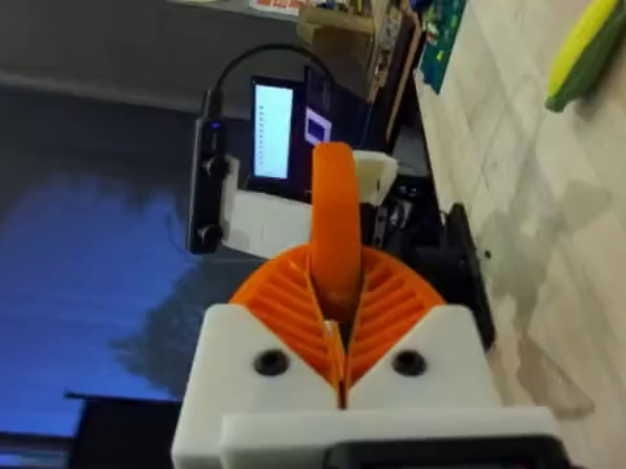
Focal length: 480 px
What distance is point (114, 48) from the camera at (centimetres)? Looks like 314.7 centimetres.
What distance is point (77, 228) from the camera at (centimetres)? Looks like 284.3 centimetres.
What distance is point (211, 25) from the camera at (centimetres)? Looks like 304.6 centimetres.
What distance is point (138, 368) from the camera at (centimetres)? Looks like 248.1 centimetres.
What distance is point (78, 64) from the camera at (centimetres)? Looks like 320.8 centimetres.
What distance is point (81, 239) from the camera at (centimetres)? Looks like 281.2 centimetres.
